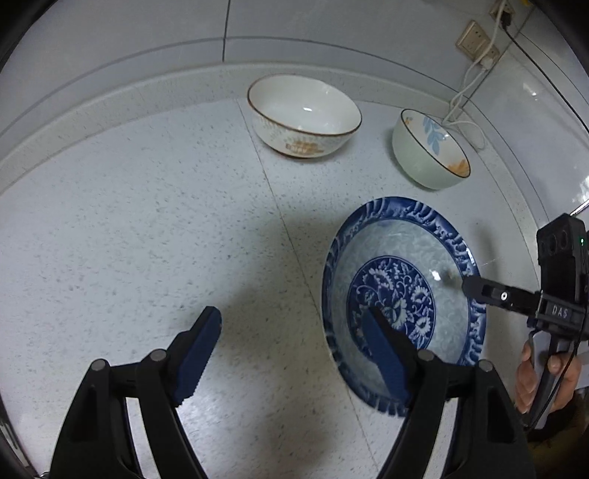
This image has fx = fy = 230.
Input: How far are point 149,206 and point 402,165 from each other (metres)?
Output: 0.288 metres
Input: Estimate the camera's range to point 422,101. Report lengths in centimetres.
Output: 35.5 centimetres
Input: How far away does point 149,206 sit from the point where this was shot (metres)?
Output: 0.177 metres
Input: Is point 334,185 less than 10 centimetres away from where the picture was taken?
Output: no
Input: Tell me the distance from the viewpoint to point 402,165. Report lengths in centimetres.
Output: 25.8 centimetres
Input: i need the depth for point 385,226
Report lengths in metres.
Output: 0.185 metres
